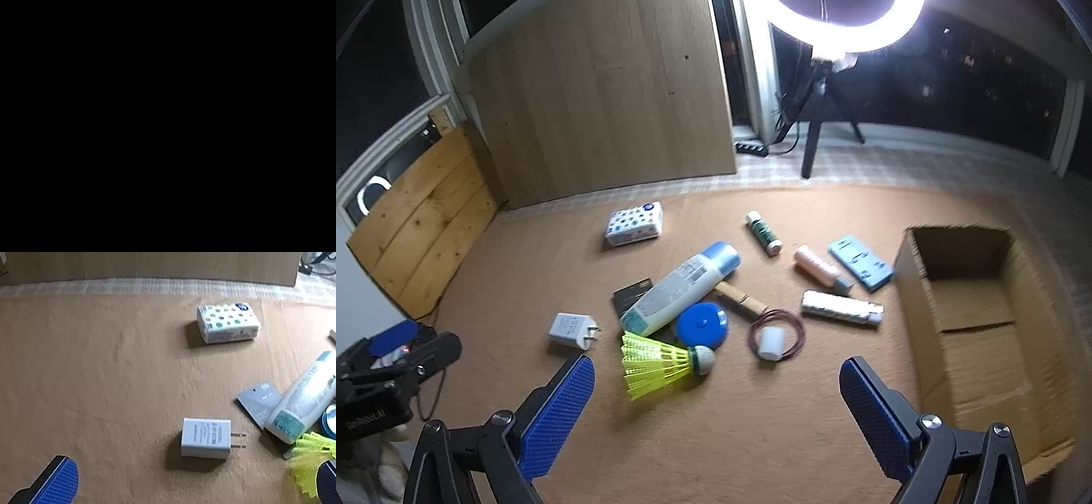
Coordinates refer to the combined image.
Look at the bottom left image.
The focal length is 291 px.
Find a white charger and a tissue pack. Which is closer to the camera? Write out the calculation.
White charger: pixel (206, 437), depth ≈ 26.5 cm
Tissue pack: pixel (228, 322), depth ≈ 36.3 cm
Comparison: 26.5 < 36.3
Closer to the camera: white charger
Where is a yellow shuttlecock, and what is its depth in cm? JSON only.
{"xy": [333, 448], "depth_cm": 23.9}
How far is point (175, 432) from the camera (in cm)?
29.2
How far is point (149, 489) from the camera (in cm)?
25.2
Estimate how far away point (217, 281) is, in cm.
47.9
